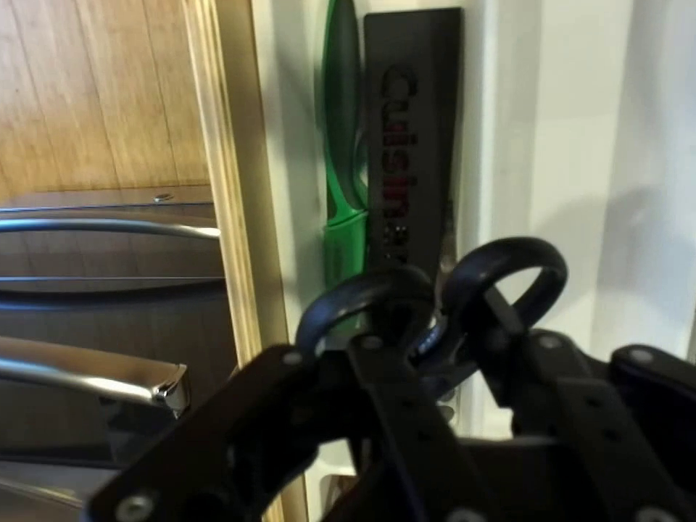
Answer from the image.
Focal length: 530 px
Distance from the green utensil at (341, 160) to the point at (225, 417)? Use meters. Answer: 0.192 m
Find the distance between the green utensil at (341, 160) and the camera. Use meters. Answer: 0.271 m
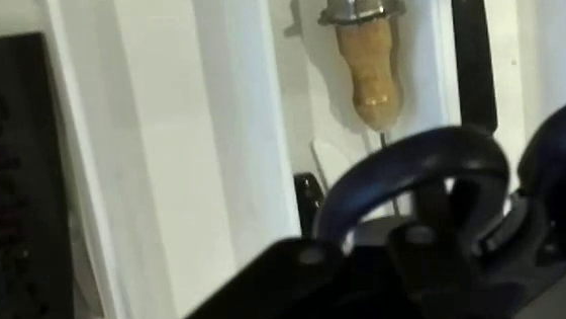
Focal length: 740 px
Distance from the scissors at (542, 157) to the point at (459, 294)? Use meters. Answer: 0.067 m
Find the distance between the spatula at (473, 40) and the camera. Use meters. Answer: 0.418 m
